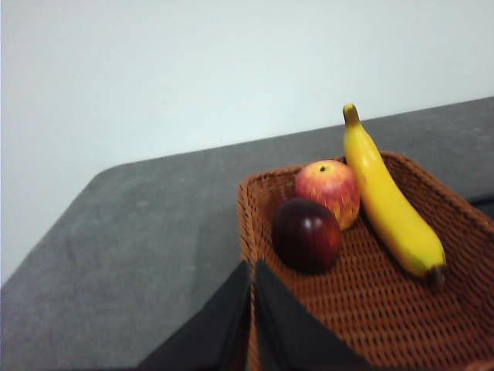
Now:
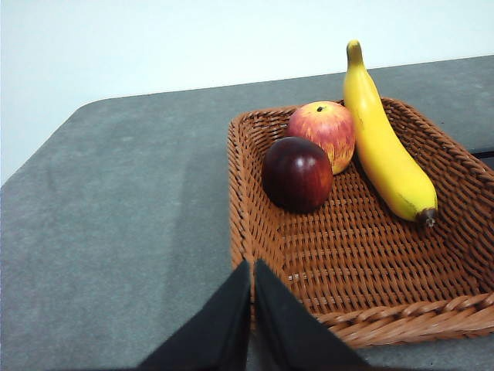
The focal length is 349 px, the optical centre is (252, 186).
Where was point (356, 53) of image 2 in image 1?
[352, 115]
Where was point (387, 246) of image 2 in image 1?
[400, 304]
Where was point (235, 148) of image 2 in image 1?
[245, 211]
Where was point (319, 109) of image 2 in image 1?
[322, 169]
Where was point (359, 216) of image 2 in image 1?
[370, 274]
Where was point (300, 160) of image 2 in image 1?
[307, 221]
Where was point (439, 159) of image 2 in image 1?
[443, 212]
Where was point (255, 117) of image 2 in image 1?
[262, 177]
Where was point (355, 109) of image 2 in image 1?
[357, 166]
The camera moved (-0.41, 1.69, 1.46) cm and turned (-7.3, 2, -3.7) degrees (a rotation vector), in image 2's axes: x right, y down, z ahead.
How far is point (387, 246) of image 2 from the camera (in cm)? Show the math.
Match in image 1: (400, 304)
Lens distortion: small
With the camera's turn undone = (400, 304) rotated by (7.3, -2, 3.7) degrees = (375, 263)
Disparity in y = 263 − 246 = 17 px
Pixels from centre = 263 − 186 = 77 px
Depth = (focal length × move down − pixels from centre × move ahead) / disparity = (349 × 1.69 − 77 × 1.46) / 17 = (589.81 − 112.42) / 17 = 477.39 / 17 = 28.1 cm
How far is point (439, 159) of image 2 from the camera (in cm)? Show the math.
Match in image 1: (443, 212)
Lens distortion: small
With the camera's turn undone = (443, 212) rotated by (7.3, -2, 3.7) degrees = (426, 179)
Disparity in y = 179 − 159 = 20 px
Pixels from centre = 179 − 186 = -7 px
Depth = (focal length × move down − pixels from centre × move ahead) / disparity = (349 × 1.69 − (-7) × 1.46) / 20 = (589.81 − (-10.22)) / 20 = 600.03 / 20 = 30.0 cm
